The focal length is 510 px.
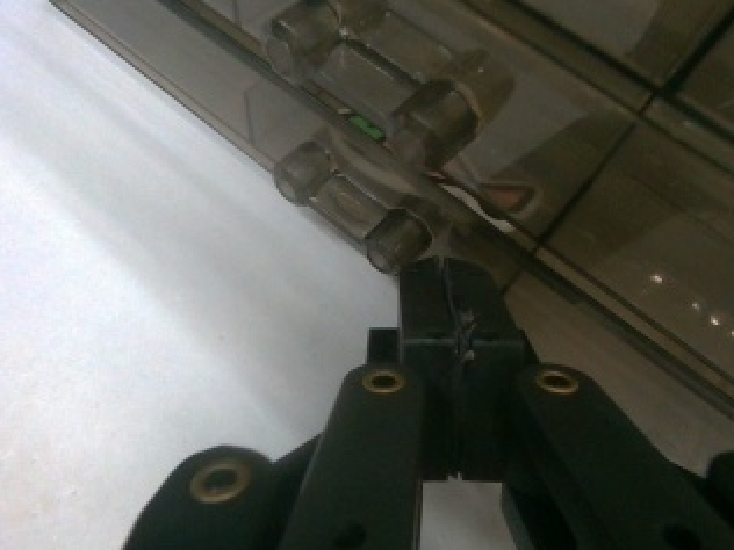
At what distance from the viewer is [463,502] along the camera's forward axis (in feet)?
0.324

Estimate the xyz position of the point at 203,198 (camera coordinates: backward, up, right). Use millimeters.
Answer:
(-124, 19, -40)

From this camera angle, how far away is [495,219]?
0.090 metres

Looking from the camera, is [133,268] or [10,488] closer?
[10,488]

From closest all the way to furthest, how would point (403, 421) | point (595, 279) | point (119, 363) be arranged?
point (403, 421), point (595, 279), point (119, 363)

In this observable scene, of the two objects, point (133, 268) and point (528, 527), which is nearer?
point (528, 527)

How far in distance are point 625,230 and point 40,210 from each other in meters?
0.123

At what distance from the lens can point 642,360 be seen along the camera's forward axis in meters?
0.112

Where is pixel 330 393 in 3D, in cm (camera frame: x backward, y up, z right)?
(-10.7, -2.5, -0.7)

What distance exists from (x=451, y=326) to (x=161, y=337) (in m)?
0.065

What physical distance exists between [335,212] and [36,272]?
67mm

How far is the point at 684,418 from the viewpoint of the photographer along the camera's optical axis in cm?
9.4

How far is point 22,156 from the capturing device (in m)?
0.125

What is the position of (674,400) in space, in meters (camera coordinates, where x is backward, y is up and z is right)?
(-0.097, -0.025, 0.061)

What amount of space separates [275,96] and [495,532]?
0.328ft

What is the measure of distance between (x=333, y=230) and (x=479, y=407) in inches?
2.51

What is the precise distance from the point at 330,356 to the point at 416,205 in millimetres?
39

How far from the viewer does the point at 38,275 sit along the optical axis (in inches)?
4.43

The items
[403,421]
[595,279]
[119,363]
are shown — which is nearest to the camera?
[403,421]

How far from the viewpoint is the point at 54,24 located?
0.473 ft

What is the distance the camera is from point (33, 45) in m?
0.140

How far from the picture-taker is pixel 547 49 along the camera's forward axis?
0.203 ft

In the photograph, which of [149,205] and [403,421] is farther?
[149,205]
